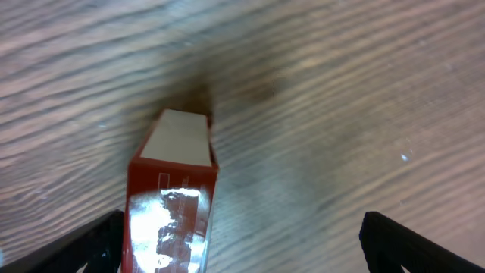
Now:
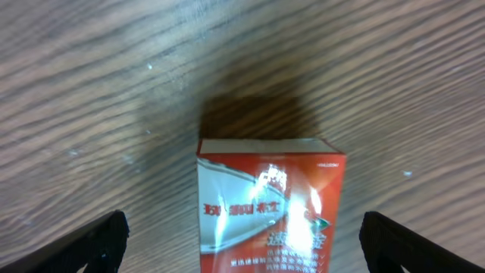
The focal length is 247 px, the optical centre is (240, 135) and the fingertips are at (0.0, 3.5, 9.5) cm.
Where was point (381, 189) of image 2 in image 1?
[381, 172]
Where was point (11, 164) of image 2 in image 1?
[34, 134]
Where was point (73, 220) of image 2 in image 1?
[92, 195]
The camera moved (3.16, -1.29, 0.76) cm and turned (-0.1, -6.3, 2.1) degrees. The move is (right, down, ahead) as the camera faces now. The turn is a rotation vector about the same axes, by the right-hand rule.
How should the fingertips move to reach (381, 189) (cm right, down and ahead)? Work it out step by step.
In image 1: (381, 172)
Lens distortion: small
Without the rotation = (381, 172) rotated by (0.1, 6.3, -2.1) degrees = (421, 168)
Parallax in x = 421 - 381 = 40 px
Pixels from centre = 421 - 240 = 181 px
Depth = (focal length × move right - pixels from centre × move ahead) / parallax = (247 × 3.16 - 181 × 0.76) / 40 = (780.52 - 137.56) / 40 = 642.96 / 40 = 16.1 cm
Right of the camera = (x - centre x) × depth / focal length = (381 - 240) × 16.1 / 247 = 9.2 cm
Down from the camera = (y - centre y) × depth / focal length = (189 - 135) × 16.1 / 247 = 3.5 cm
Offset = (right, down, depth) - fingertips = (9.2, 3.5, 16.1) - (0.0, 3.5, 9.5) = (9.2, 0.0, 6.6) cm
Would the fingertips close on that exact spot? no
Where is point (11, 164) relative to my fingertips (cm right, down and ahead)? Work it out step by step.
In image 1: (34, 134)
Lens distortion: small
Without the rotation = (34, 134) rotated by (0.1, 6.3, -2.1) degrees = (76, 140)
Parallax in x = 76 - 11 = 65 px
Pixels from centre = 76 - 240 = -164 px
Depth = (focal length × move right - pixels from centre × move ahead) / parallax = (247 × 3.16 - (-164) × 0.76) / 65 = (780.52 - (-124.64)) / 65 = 905.16 / 65 = 13.9 cm
Right of the camera = (x - centre x) × depth / focal length = (11 - 240) × 13.9 / 247 = -12.9 cm
Down from the camera = (y - centre y) × depth / focal length = (164 - 135) × 13.9 / 247 = 1.6 cm
Offset = (right, down, depth) - fingertips = (-12.9, 1.6, 13.9) - (0.0, 3.5, 9.5) = (-12.9, -1.9, 4.4) cm
Would the fingertips close on that exact spot? no
